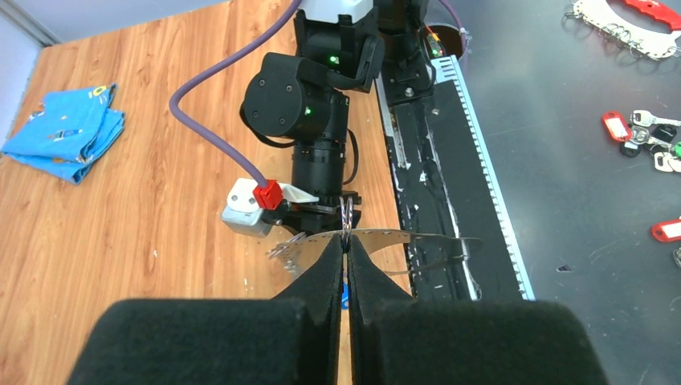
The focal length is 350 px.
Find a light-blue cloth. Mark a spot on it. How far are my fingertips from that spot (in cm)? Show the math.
Where the fingertips would meet: pixel (344, 239), depth ~ 14.9 cm
Light-blue cloth: pixel (69, 132), depth ~ 60.6 cm
Ahead = object depth - fingertip depth = 60.6 - 14.9 = 45.7 cm
Right of the fingertips ~ -49.0 cm
Down from the fingertips ~ -13.1 cm
Total distance = sqrt(ahead**2 + right**2 + down**2) = sqrt(45.7**2 + (-49.0)**2 + (-13.1)**2) = 68.3 cm
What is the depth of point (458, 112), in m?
0.50
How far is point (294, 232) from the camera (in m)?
0.37
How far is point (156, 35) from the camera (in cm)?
70.4
